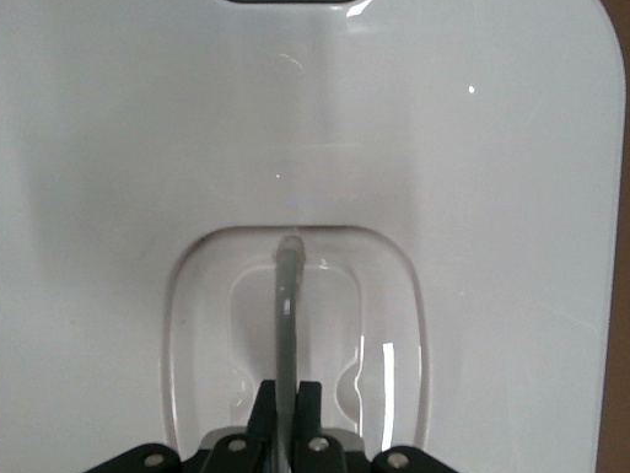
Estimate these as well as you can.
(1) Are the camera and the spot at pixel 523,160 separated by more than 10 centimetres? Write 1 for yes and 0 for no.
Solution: 1
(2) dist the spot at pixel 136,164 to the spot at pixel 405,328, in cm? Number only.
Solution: 10.9
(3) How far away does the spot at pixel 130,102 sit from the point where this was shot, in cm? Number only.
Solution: 15.8
